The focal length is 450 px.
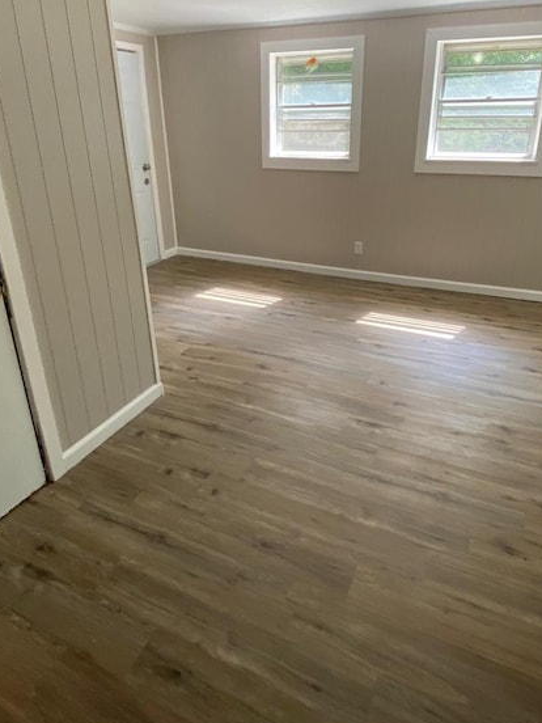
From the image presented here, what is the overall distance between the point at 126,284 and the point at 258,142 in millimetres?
2781

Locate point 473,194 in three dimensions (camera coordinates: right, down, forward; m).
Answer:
(1.76, -1.47, 3.64)

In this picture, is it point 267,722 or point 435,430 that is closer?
point 267,722

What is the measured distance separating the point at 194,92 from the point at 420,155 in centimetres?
246

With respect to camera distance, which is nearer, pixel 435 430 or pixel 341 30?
pixel 435 430

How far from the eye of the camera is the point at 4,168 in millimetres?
1592

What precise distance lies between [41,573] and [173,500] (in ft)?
1.70

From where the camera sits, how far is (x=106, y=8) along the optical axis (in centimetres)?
175

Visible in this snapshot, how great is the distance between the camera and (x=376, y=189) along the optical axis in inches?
156

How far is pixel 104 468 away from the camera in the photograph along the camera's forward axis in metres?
2.26

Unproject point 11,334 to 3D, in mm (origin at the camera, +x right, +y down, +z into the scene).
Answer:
(-1023, -126, 1809)

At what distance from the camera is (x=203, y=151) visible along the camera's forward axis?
4592 mm

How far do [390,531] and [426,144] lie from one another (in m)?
3.20

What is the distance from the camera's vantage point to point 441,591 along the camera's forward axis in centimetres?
169

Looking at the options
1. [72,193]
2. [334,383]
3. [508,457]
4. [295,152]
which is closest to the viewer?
[72,193]

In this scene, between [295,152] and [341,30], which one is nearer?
[341,30]

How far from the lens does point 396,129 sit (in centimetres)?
365

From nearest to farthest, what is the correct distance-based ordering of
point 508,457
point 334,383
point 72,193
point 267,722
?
point 267,722 < point 72,193 < point 508,457 < point 334,383

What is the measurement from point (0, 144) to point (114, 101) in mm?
608

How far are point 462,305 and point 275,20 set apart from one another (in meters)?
3.06

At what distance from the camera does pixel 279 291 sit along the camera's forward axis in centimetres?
422

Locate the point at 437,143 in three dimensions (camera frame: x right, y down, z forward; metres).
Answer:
(1.48, -1.94, 3.64)

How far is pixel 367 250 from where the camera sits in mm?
4291
